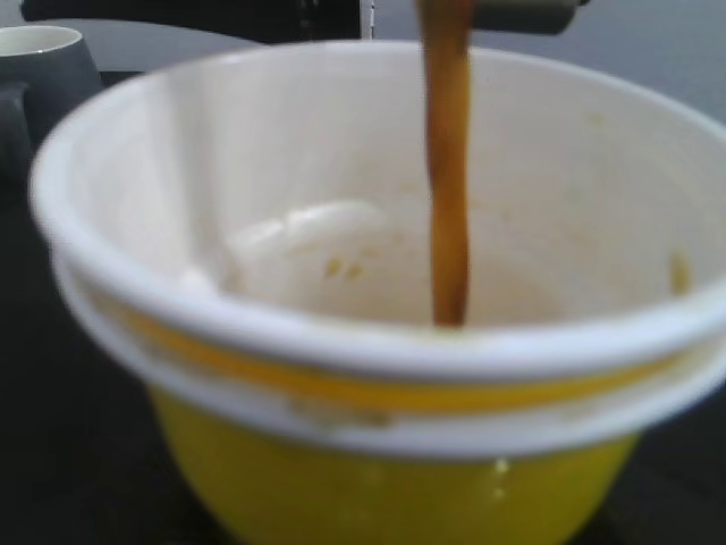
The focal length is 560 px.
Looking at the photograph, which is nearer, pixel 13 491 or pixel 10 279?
pixel 13 491

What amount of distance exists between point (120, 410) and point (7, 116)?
204 millimetres

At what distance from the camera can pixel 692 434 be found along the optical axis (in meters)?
0.206

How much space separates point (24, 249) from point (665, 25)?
535 millimetres

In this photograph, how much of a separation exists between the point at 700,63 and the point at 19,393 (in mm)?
577

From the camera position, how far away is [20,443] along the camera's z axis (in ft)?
0.661

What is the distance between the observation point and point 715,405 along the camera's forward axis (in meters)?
0.216

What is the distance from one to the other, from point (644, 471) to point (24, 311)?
0.873 ft

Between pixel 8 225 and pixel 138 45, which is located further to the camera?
pixel 138 45

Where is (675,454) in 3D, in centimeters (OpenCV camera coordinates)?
(11.0, 7.1, 19.8)

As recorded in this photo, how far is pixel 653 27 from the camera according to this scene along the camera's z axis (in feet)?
1.664

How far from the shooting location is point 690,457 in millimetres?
198

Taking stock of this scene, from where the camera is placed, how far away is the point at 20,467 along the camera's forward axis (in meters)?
0.194

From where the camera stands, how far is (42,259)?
293 millimetres

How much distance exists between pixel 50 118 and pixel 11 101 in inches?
1.36

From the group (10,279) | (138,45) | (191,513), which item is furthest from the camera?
(138,45)

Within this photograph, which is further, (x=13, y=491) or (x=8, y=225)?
(x=8, y=225)

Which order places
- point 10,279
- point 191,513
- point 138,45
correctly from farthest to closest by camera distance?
1. point 138,45
2. point 10,279
3. point 191,513

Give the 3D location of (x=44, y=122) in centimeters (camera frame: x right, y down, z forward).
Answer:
(-19.9, -8.2, 35.2)

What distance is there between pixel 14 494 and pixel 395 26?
0.509 metres

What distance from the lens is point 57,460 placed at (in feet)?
0.643

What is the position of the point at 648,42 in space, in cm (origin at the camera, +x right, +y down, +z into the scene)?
(26.0, -19.3, 51.4)

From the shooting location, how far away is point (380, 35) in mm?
574
